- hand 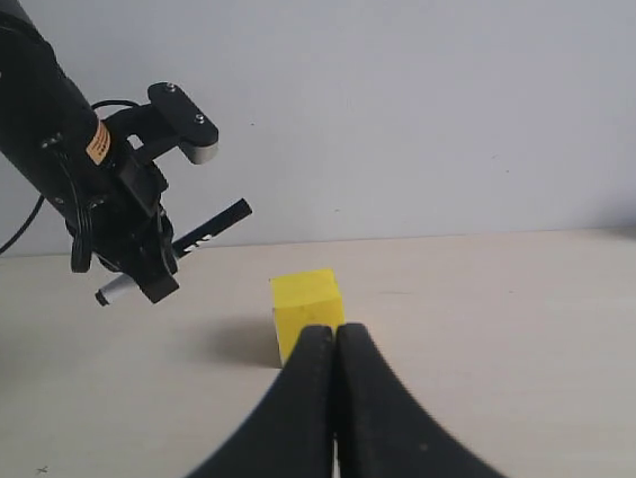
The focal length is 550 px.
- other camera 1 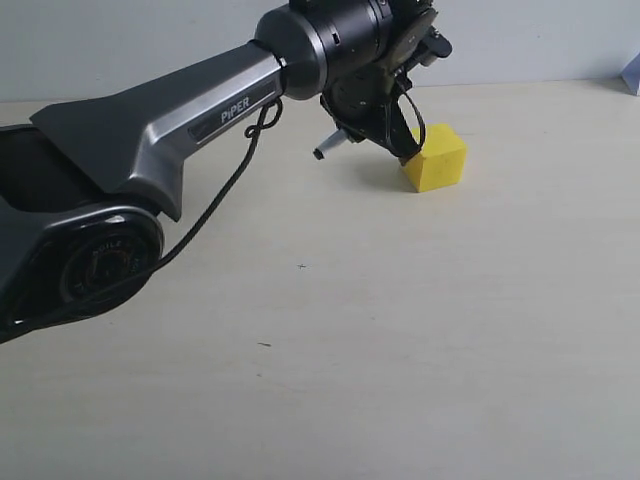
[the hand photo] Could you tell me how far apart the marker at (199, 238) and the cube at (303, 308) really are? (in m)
approximately 0.098 metres

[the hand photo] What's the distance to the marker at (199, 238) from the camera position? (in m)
approximately 0.436 metres

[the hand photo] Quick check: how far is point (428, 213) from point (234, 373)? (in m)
approximately 0.331 metres

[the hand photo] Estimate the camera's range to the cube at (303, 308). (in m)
approximately 0.442 metres

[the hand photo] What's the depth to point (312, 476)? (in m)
approximately 0.067 metres

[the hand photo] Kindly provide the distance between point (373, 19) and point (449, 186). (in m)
approximately 0.216 metres

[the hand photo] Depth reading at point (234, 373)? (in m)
approximately 0.480 metres

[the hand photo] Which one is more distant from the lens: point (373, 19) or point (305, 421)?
point (373, 19)

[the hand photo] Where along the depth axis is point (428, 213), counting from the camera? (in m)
approximately 0.692 metres

